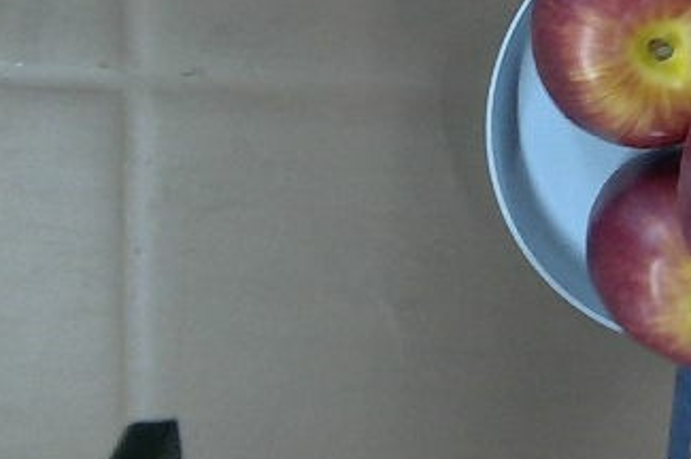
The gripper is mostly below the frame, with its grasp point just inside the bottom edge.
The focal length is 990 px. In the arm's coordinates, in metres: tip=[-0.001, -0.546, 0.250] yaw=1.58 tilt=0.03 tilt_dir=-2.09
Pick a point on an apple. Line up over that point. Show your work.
Apple: at (643, 18)
Spot straight below the gripper: (453, 169)
Error right in the image ~ 0.062 m
Error up in the image ~ 0.061 m
Image right, in the arm's axes = (cos(yaw), sin(yaw)) = (cos(1.58), sin(1.58)) = (-0.009, 1.000)
Image up, in the arm's axes = (-sin(yaw), cos(yaw)) = (-1.000, -0.009)
Move = error right * image right + error up * image up = 0.062 * (-0.009, 1.000) + 0.061 * (-1.000, -0.009) = (-0.062, 0.061) m
Goal = tip + move = (-0.001, -0.546) + (-0.062, 0.061) = (-0.063, -0.485) m
Distance to move = sqrt((-0.062)**2 + 0.061**2) = 0.087 m
Lined up before the move (within 0.02 m)? 0.087 >= 0.02, so no
